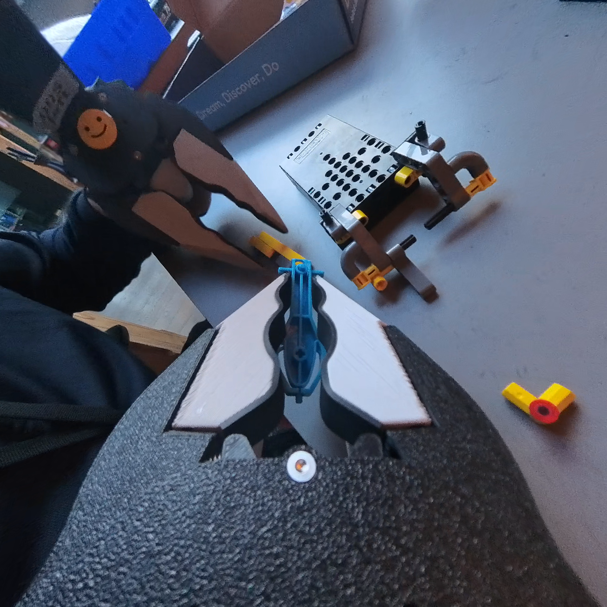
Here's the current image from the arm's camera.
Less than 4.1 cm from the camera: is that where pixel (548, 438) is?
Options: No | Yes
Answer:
No
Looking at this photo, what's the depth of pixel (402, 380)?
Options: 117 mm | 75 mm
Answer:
75 mm
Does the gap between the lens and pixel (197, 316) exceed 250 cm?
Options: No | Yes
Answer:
No
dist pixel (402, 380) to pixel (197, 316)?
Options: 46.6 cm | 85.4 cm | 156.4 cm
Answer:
156.4 cm
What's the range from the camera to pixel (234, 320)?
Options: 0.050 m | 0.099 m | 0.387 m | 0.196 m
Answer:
0.099 m
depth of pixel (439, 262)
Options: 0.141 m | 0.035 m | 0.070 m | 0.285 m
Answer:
0.141 m
